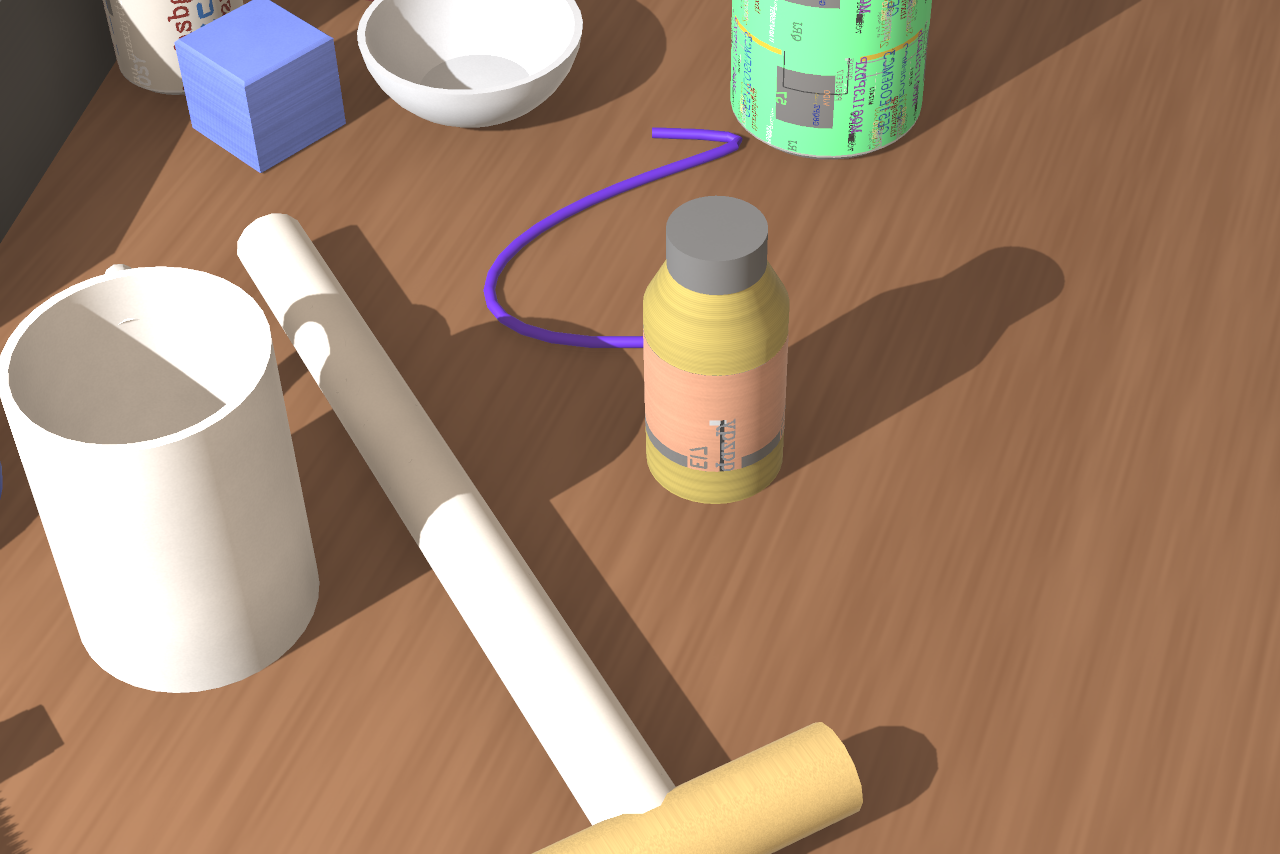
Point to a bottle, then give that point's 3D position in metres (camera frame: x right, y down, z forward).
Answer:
(715,355), at (0.022, -0.021, 0.610)

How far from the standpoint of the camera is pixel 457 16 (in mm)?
825

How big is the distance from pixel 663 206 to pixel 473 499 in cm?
18.0

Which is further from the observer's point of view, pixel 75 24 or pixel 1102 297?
pixel 75 24

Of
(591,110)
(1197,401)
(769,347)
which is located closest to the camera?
(769,347)

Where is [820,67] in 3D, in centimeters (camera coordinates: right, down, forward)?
(6.5, -13.0, 74.5)

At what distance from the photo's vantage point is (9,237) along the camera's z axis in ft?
2.480

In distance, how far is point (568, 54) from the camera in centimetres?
77.6

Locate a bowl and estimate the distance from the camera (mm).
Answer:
(470, 55), 825 mm

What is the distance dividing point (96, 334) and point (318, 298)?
0.111 metres

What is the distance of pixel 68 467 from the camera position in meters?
0.542

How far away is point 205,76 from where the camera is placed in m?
0.767

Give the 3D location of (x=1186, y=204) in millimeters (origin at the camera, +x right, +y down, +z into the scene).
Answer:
(201, -82, 757)

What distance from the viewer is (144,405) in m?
0.618

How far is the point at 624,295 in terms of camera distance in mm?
727

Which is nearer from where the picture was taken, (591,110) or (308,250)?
(308,250)

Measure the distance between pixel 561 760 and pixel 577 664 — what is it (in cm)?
2.9

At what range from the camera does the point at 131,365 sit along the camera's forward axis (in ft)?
1.989

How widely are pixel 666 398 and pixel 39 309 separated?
186 mm
